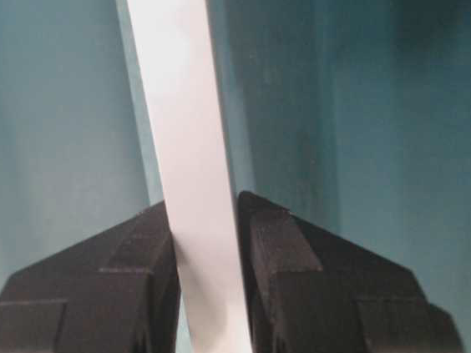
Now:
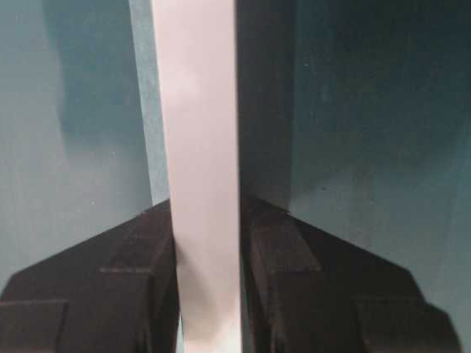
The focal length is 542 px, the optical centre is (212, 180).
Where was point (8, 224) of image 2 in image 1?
[37, 196]
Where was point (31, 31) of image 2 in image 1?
[51, 43]
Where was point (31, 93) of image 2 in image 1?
[52, 89]
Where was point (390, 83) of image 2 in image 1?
[312, 64]
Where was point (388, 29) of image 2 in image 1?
[305, 24]
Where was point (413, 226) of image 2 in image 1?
[349, 179]
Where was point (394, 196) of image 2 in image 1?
[330, 154]
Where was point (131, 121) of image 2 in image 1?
[125, 106]
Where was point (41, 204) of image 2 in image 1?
[61, 178]
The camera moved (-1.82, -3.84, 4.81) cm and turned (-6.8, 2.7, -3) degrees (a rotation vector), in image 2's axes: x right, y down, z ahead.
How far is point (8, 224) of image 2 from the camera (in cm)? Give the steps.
In image 1: (37, 196)
Lens distortion: small
With the camera's turn undone = (37, 196) rotated by (6.8, -2.7, 3) degrees = (9, 121)
Shift in y = 121 - 224 = -103 px
Pixels from centre = 121 - 180 = -59 px
Depth = (focal length · move down - pixels from centre · move ahead) / shift = (542 · (-3.84) - (-59) · 4.81) / (-103) = (-2081.28 - (-283.79)) / (-103) = -1797.49 / (-103) = 17.5 cm
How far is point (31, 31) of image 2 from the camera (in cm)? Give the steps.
In image 1: (51, 43)
Lens distortion: small
With the camera's turn undone = (51, 43) rotated by (6.8, -2.7, 3) degrees = (25, -40)
Shift in y = -40 - 31 = -71 px
Pixels from centre = -40 - 180 = -220 px
Depth = (focal length · move down - pixels from centre · move ahead) / shift = (542 · (-3.84) - (-220) · 4.81) / (-71) = (-2081.28 - (-1058.2)) / (-71) = -1023.08 / (-71) = 14.4 cm
